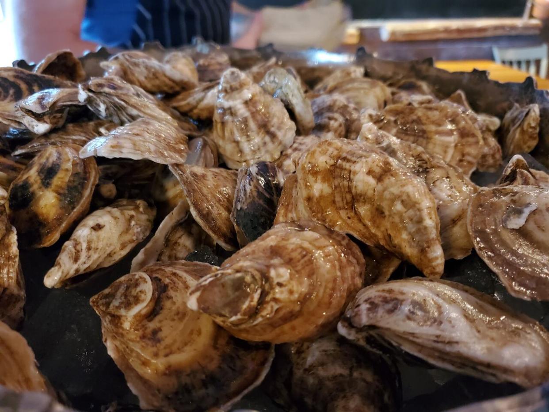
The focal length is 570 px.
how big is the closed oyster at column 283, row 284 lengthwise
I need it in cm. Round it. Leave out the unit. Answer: 8
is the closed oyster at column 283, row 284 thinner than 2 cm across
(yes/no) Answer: no
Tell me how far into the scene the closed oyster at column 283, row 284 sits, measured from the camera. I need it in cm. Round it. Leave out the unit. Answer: 24
